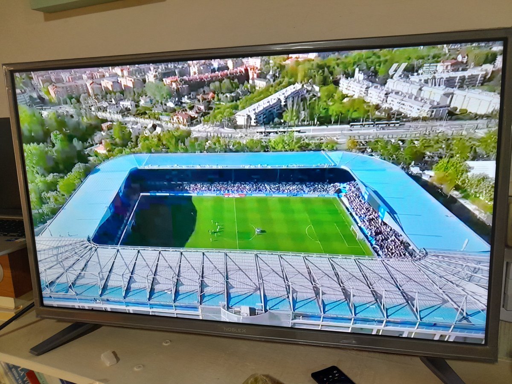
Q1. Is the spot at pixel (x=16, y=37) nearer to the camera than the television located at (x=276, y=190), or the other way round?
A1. The television located at (x=276, y=190)

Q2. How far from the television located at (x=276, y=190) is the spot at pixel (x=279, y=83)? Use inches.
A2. 6.0 inches

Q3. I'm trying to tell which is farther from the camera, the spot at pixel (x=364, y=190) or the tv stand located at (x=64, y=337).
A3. The tv stand located at (x=64, y=337)

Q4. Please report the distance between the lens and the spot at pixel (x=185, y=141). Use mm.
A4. 743 millimeters

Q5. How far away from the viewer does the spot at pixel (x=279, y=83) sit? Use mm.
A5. 695 millimeters

